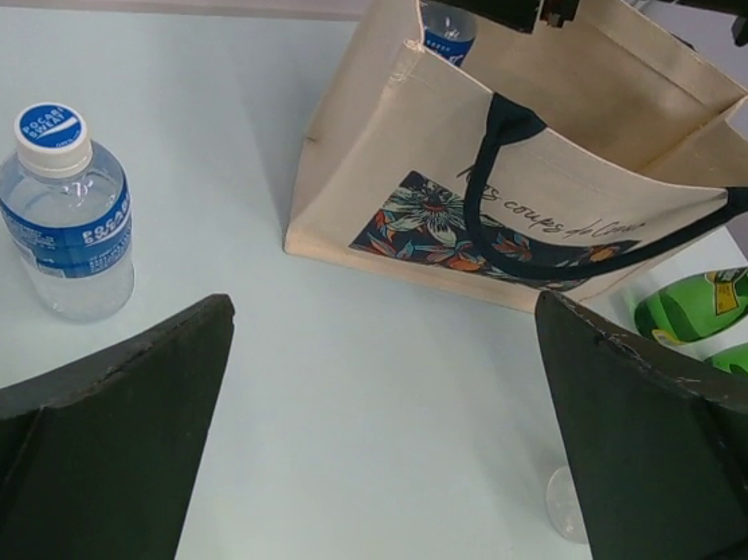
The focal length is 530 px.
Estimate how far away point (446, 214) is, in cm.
40.8
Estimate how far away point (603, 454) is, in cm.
10.4
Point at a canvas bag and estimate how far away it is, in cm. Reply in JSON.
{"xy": [562, 163], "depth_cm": 32.9}
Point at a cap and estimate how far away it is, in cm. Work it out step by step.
Location: (54, 144)
Edges: (53, 104), (53, 177)
Apparent size = 177 − 104 = 73 px
Actual size ≈ 3.4 cm
Depth = focal length × actual size ÷ apparent size = 530 × 3.4 ÷ 73 = 24.7 cm
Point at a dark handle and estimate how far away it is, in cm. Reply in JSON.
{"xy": [510, 124], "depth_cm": 30.9}
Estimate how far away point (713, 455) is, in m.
0.069
